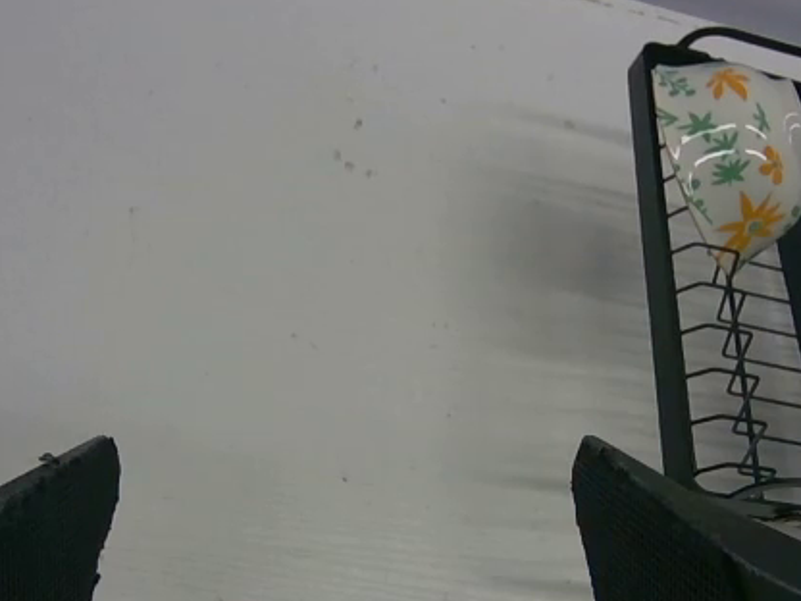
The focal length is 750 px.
Align with the floral bowl seen at (740, 143): left or right?
1: right
2: left
1
